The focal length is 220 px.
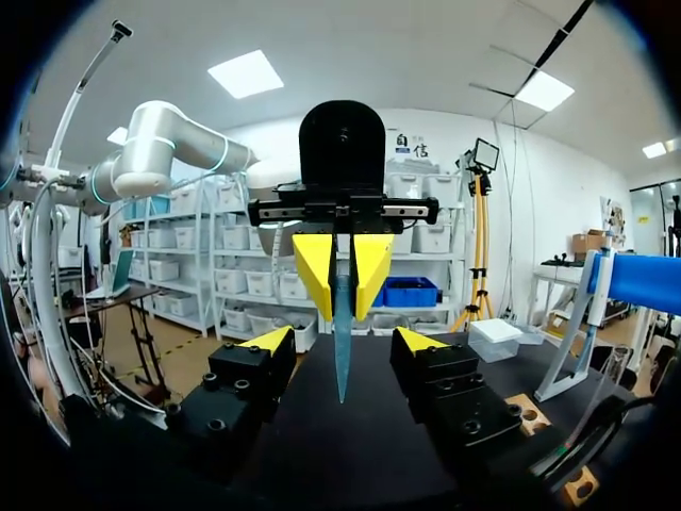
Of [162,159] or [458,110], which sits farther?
[458,110]

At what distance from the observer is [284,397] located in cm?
33.5

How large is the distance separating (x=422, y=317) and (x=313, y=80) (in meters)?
2.648

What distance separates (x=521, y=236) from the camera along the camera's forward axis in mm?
2060

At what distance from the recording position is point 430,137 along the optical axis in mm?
2189

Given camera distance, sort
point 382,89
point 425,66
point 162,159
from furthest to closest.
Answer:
1. point 382,89
2. point 425,66
3. point 162,159

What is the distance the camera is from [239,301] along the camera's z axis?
2.321 metres

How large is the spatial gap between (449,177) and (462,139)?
38.10 inches

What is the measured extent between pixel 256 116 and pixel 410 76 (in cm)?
187.5

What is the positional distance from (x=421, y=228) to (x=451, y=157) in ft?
3.848

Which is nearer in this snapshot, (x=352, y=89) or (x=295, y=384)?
(x=295, y=384)

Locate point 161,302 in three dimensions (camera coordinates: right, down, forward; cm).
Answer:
(-239.7, 70.9, 213.2)

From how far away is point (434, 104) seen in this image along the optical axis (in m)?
2.040

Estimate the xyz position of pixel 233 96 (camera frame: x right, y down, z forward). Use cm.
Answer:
(-120.1, -163.6, 178.6)

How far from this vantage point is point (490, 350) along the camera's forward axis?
15.87 inches

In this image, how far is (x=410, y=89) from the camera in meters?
1.844

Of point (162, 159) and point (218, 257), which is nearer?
point (162, 159)

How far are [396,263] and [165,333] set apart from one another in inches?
108.43

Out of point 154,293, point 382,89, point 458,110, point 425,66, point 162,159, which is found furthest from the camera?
point 154,293

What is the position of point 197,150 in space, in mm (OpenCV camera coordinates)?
(-334, -221, 392)

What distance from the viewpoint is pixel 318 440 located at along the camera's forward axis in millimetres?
235

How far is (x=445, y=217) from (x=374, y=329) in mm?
1053

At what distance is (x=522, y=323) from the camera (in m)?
2.058
